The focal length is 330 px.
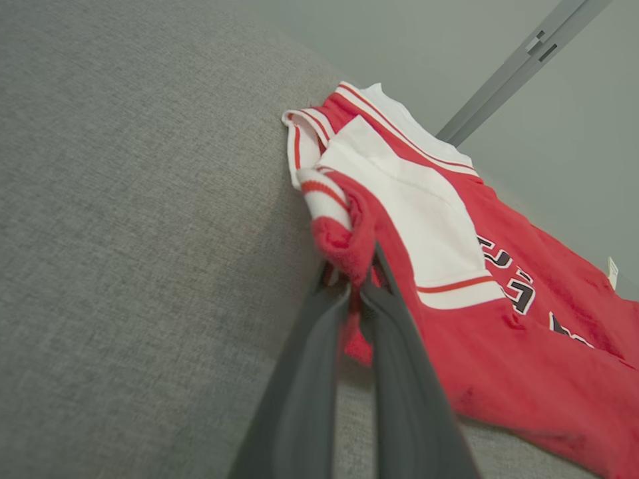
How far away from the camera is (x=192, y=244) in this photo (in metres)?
0.131

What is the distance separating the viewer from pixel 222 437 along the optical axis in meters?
0.105

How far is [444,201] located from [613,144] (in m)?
0.680

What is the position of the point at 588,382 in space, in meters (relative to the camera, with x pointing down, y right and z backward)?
(0.089, 0.165, -0.187)

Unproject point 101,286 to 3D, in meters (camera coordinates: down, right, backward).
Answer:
(0.015, -0.071, -0.110)

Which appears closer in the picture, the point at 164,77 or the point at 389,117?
the point at 164,77

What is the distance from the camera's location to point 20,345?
9.4 cm

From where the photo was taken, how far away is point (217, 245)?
136 millimetres

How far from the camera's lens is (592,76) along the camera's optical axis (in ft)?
1.707

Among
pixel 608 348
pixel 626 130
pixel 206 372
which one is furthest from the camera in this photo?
pixel 626 130

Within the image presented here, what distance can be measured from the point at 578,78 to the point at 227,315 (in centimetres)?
71.5

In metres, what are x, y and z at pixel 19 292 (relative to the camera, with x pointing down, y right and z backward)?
(0.016, -0.089, -0.099)

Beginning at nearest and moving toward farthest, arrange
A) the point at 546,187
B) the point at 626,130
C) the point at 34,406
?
the point at 34,406 → the point at 626,130 → the point at 546,187

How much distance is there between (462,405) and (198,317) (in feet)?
0.390

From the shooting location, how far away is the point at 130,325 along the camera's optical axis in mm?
108

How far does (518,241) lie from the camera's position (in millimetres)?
260

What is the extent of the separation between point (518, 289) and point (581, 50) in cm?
54.8

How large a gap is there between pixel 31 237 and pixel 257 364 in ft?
0.278

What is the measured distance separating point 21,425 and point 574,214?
0.964 m

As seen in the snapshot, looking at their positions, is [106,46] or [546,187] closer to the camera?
[106,46]

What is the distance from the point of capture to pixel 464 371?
14.3 centimetres

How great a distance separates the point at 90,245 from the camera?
0.375 feet

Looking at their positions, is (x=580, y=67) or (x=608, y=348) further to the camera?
(x=580, y=67)
